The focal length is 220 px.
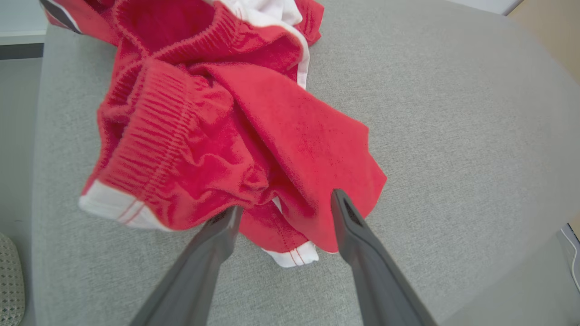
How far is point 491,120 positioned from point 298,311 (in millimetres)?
288

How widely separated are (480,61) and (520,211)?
0.208 meters

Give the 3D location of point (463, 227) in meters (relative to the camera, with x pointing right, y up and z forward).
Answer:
(0.152, -0.041, 0.186)

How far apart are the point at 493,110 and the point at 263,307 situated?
32.2 centimetres

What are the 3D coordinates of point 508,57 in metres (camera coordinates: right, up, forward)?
(0.331, 0.184, 0.309)

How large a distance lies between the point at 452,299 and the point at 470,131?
169 mm

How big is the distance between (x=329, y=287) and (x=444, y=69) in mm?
283

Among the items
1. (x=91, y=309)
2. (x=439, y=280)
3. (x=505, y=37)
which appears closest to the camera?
(x=91, y=309)

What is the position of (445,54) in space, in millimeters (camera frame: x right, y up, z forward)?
(200, 160, 271)

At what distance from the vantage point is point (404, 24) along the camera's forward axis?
11.02 inches

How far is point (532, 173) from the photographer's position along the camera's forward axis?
0.741ft

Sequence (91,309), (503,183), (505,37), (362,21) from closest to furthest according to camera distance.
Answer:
(91,309) → (503,183) → (362,21) → (505,37)

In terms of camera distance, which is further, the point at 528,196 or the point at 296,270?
the point at 528,196

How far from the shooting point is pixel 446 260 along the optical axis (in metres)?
0.174

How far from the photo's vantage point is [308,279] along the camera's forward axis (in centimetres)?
15.0

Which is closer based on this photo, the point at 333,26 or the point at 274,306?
the point at 274,306

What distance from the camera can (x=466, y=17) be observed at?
336mm

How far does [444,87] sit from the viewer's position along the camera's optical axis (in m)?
0.243

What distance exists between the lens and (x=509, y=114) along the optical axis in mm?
252

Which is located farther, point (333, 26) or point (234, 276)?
point (333, 26)

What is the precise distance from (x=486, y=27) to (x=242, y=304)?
1.712ft

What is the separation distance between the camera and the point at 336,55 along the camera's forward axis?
0.740 feet

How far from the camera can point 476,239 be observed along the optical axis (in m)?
0.186
